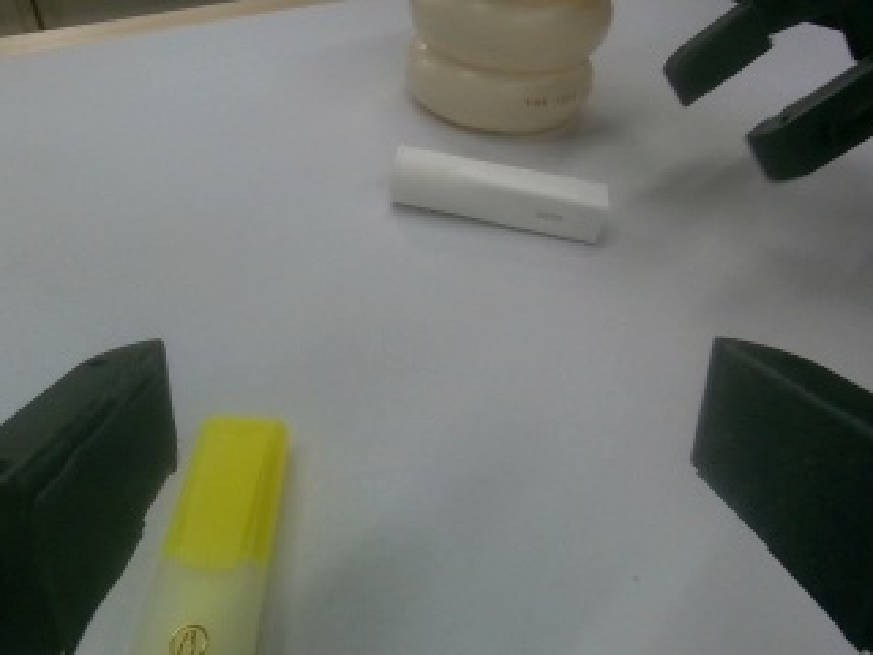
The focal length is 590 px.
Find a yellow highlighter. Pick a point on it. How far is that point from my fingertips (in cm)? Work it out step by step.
Where the fingertips would meet: pixel (427, 367), depth ≈ 11.4 cm
Yellow highlighter: pixel (205, 601), depth ≈ 12.4 cm
Ahead = object depth - fingertip depth = 12.4 - 11.4 = 1.0 cm
Right of the fingertips ≈ -4.6 cm
Down from the fingertips ≈ 5.0 cm
Total distance = √(ahead² + right² + down²) = √(1.0² + (-4.6)² + 5.0²) = 6.9 cm
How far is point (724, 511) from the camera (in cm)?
16.3
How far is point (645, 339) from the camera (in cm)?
21.0
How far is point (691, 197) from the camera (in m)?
0.281
